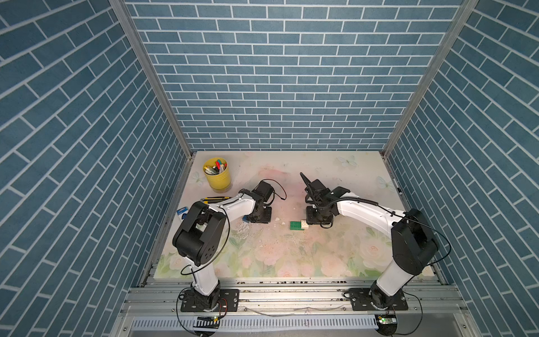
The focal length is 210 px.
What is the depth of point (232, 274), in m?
0.813
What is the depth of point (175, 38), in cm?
79.6
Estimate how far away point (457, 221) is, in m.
0.779
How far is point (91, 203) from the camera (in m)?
0.614
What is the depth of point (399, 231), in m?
0.462
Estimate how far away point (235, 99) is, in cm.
99.7
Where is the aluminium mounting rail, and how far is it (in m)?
(267, 306), 0.745 m
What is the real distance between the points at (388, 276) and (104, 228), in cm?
88.7
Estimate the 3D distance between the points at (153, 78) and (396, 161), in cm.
128.9
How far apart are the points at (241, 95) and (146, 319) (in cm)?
95.8
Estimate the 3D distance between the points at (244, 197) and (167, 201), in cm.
59.3
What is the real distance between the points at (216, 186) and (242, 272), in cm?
42.1
